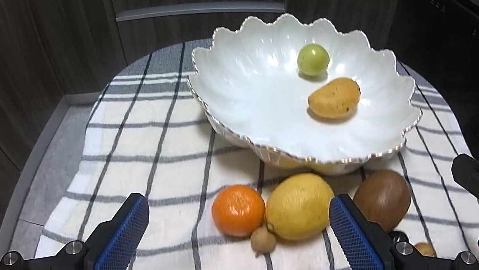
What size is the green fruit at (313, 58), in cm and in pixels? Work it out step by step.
Actual size: about 4.7 cm
Opposite edges: (313, 43), (313, 76)
Apparent size = 76 - 43 = 33 px
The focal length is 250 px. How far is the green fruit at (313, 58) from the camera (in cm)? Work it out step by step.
Depth = focal length * actual size / apparent size = 250 * 4.7 / 33 = 35.6 cm
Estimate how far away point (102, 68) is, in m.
0.906
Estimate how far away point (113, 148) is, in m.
0.282
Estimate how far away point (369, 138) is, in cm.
27.8
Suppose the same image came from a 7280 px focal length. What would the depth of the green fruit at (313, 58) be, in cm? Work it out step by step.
Depth = focal length * actual size / apparent size = 7280 * 4.7 / 33 = 1036.8 cm
